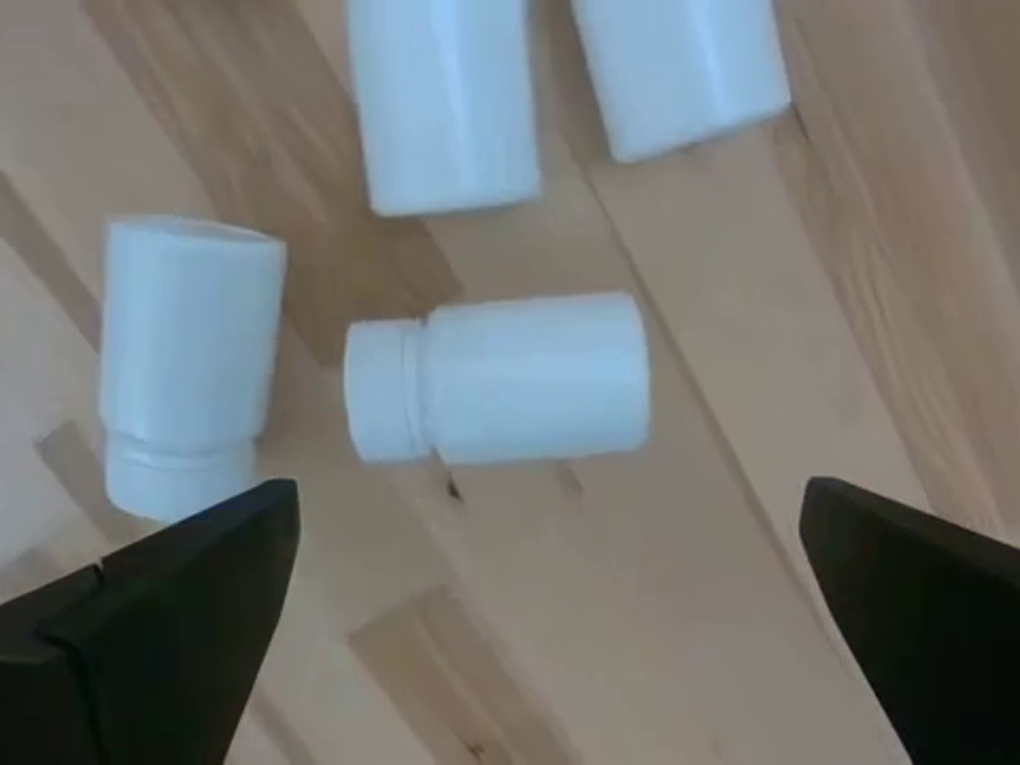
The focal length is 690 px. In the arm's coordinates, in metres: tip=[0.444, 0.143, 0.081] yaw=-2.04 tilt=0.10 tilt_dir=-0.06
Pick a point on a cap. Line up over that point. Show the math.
Cap: pixel (383, 364)
Spot straight below the gripper: (543, 407)
Gap right in the image ≈ -0.037 m
Gap up in the image ≈ 0.009 m
Image right, in the arm's axes = (cos(yaw), sin(yaw)) = (cos(-2.04), sin(-2.04)) = (-0.452, -0.892)
Image up, in the arm's axes = (-sin(yaw), cos(yaw)) = (0.892, -0.452)
Move = gap right * image right + gap up * image up = -0.037 * (-0.452, -0.892) + 0.009 * (0.892, -0.452) = (0.025, 0.029) m
New position = tip + move = (0.444, 0.143) + (0.025, 0.029) = (0.469, 0.172) m
Length of the move = sqrt(0.025^2 + 0.029^2) = 0.038 m
Lined up to begin with (within 0.02 m)? 0.038 >= 0.02, so no
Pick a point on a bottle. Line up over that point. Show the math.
Bottle: pixel (506, 381)
Spot straight below the gripper: (543, 407)
Gap right in the image ≈ -0.008 m
Gap up in the image ≈ 0.006 m
Image right, in the arm's axes = (cos(yaw), sin(yaw)) = (cos(-2.04), sin(-2.04)) = (-0.452, -0.892)
Image up, in the arm's axes = (-sin(yaw), cos(yaw)) = (0.892, -0.452)
Move = gap right * image right + gap up * image up = -0.008 * (-0.452, -0.892) + 0.006 * (0.892, -0.452) = (0.009, 0.004) m
New position = tip + move = (0.444, 0.143) + (0.009, 0.004) = (0.453, 0.147) m
Length of the move = sqrt(0.009^2 + 0.004^2) = 0.010 m
Lined up to begin with (within 0.02 m)? 0.010 < 0.02, so yes
